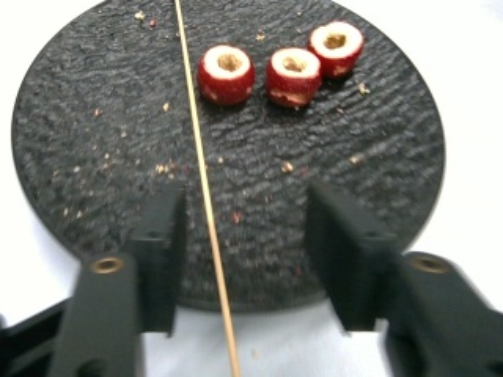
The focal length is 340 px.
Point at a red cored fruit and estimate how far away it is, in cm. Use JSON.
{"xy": [225, 71], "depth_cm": 17.1}
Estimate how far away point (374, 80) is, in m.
0.188
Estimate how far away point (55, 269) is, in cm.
14.8
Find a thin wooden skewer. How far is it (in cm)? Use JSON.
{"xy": [211, 220], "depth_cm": 14.9}
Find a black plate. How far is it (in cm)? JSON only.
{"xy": [102, 145], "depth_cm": 16.3}
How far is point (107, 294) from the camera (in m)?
0.062
